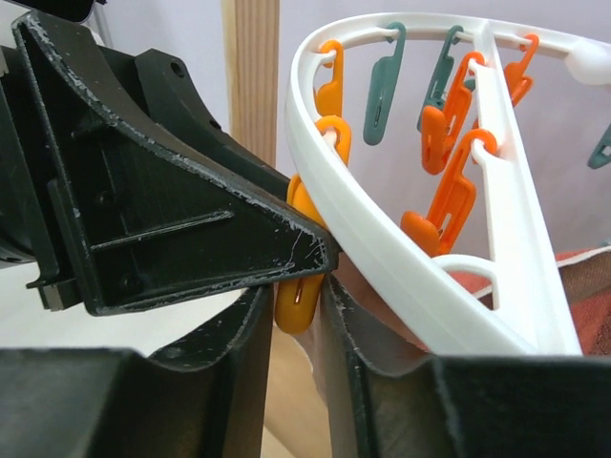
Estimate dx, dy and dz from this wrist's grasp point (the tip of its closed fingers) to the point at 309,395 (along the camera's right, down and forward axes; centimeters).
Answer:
(1.0, 21.0, 37.7)

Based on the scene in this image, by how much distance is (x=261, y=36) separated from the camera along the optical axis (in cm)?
29.5

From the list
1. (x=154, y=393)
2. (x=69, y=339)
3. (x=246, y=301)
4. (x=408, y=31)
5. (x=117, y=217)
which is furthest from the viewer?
(x=69, y=339)

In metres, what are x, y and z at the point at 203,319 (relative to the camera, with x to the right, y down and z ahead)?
(-0.166, 0.142, 0.610)

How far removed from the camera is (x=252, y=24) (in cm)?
28.3

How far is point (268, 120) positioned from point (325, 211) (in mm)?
258

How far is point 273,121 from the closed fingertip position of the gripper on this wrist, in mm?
241

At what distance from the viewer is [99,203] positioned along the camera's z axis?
0.126 metres

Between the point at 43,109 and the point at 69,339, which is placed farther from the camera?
the point at 69,339

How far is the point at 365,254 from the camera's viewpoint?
0.320 feet

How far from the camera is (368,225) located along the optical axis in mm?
97

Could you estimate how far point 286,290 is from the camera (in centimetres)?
12.9

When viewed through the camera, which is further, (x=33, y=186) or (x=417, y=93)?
(x=417, y=93)

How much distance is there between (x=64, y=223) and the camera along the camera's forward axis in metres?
0.123

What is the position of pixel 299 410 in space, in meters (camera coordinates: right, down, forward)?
(-0.008, 0.245, 0.509)

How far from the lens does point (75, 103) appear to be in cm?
12.0

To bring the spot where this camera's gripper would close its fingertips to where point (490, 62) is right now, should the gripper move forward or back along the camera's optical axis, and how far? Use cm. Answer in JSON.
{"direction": "forward", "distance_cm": 4.5}

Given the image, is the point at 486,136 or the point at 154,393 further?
the point at 486,136

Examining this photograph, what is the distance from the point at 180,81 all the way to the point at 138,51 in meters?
0.716

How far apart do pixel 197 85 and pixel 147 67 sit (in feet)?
1.921

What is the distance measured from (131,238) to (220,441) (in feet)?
0.288

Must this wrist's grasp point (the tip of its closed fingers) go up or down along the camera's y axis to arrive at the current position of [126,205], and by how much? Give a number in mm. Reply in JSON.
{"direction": "up", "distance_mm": 29}

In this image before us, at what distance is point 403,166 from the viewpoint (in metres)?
0.518

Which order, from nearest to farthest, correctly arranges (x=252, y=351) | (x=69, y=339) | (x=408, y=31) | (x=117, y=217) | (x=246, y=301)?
(x=252, y=351) → (x=246, y=301) → (x=117, y=217) → (x=408, y=31) → (x=69, y=339)

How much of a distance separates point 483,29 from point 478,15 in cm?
17.8

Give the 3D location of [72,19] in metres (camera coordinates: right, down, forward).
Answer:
(-0.098, -0.089, 0.155)

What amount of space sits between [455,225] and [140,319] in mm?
574
